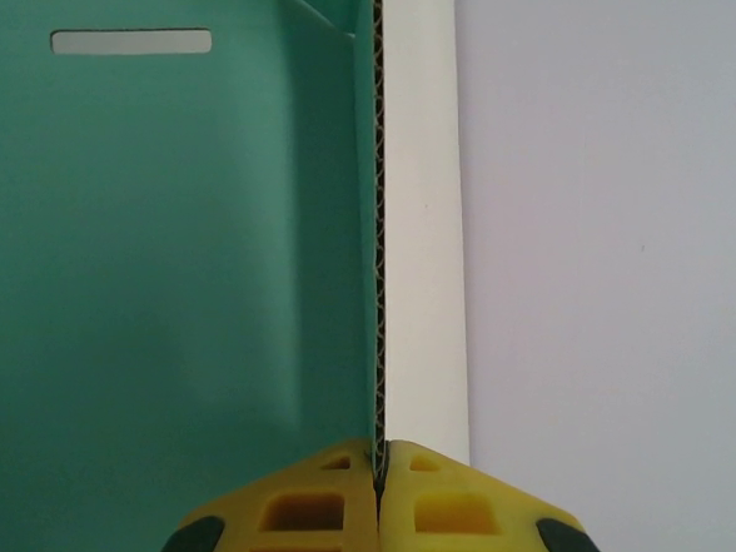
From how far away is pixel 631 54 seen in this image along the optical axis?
0.412 meters

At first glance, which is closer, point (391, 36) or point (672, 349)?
point (391, 36)

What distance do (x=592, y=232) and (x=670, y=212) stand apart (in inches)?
2.60

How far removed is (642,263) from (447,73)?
0.829 feet

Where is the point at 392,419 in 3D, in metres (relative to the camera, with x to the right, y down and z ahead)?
(0.019, 0.110, 0.371)

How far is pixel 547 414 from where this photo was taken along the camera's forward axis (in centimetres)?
52.4

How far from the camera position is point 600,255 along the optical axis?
460mm

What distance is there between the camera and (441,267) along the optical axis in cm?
46.2

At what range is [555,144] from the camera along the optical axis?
1.509ft

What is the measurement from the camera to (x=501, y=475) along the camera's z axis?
57.2cm

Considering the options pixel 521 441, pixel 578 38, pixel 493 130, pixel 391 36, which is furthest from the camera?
pixel 521 441

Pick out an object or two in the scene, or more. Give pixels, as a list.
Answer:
- teal panel [167,262]

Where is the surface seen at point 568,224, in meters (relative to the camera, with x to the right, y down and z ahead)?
(0.195, -0.050, 0.469)

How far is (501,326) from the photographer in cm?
53.2

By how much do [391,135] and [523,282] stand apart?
0.790 ft

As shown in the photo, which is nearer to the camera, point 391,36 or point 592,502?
point 391,36

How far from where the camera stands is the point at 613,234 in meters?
0.448

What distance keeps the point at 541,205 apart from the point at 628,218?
0.263ft
